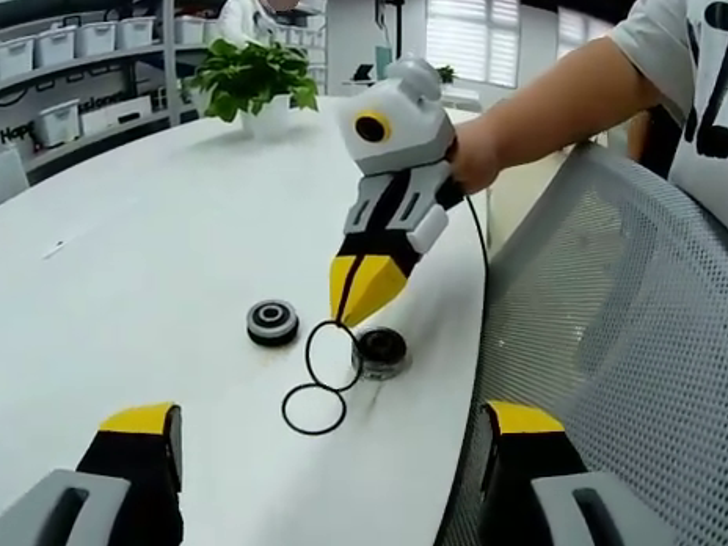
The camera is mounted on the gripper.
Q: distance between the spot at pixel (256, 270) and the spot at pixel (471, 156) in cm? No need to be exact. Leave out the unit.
24

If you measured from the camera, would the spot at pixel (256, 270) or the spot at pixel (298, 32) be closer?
spot at pixel (256, 270)

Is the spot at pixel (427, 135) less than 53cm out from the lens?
Yep

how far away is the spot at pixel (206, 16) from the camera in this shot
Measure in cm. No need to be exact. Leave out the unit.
228

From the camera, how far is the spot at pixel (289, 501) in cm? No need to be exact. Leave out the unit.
16

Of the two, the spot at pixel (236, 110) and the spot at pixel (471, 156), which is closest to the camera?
spot at pixel (471, 156)

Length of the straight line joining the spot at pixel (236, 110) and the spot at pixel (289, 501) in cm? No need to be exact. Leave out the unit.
89

